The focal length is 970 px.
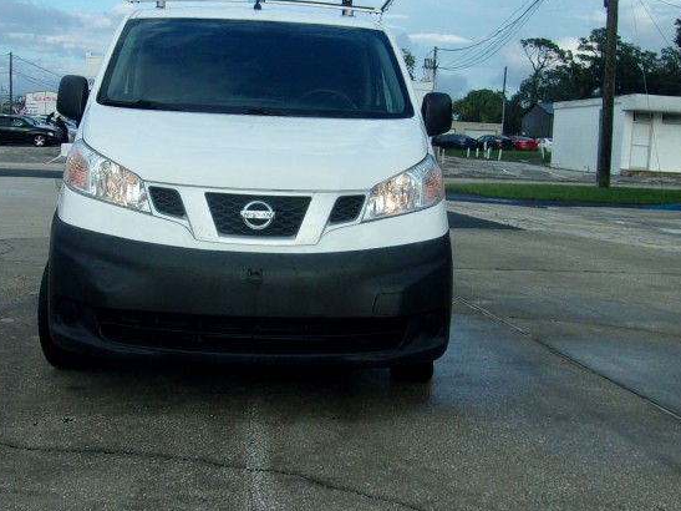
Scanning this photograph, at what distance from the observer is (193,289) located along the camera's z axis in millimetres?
4099

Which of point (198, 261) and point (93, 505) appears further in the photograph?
point (198, 261)

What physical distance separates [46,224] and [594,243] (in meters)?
7.58

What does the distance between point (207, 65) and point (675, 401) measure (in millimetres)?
3126

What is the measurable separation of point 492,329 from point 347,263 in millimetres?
2928

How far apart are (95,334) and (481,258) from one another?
7.43 m

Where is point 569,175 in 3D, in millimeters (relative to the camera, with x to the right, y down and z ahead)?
(10251, -3614, 43703)

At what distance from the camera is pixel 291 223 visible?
427 centimetres

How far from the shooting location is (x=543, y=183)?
33.4m

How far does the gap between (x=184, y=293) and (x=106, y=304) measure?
36 centimetres

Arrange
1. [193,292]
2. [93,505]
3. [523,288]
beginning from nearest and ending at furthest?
[93,505]
[193,292]
[523,288]

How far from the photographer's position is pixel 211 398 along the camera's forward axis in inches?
188

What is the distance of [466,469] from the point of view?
13.1ft

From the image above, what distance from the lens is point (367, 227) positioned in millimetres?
4343

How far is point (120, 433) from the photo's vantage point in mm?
4227

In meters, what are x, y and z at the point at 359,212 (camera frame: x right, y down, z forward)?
(0.08, -0.20, 4.38)

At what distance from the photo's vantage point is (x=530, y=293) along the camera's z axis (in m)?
8.73

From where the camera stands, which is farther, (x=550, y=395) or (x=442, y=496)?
(x=550, y=395)

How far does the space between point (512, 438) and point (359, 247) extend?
1.12 m

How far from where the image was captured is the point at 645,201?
82.7 feet

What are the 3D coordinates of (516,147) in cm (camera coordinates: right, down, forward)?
(1448, -893, 8037)

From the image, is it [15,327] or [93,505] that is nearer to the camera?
[93,505]

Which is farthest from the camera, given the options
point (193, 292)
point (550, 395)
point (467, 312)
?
point (467, 312)
